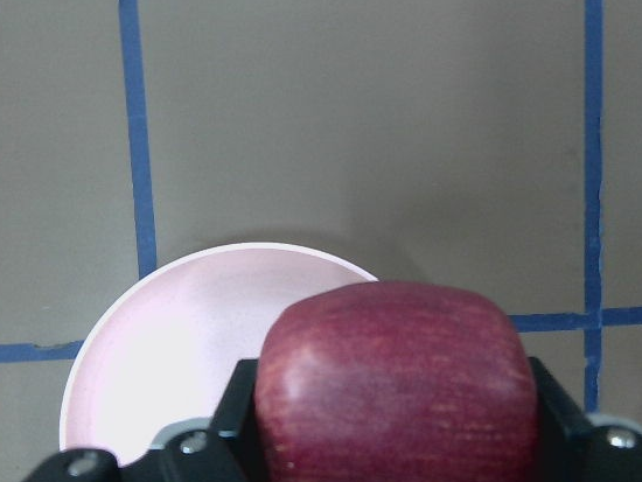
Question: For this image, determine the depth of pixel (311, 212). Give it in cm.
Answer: Approx. 29.2 centimeters.

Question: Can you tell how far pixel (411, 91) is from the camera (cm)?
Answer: Approx. 28.8 centimeters.

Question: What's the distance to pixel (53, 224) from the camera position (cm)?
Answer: Approx. 29.5 centimeters.

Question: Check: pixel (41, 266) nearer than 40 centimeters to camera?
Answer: Yep.

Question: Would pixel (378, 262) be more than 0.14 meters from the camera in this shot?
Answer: Yep.

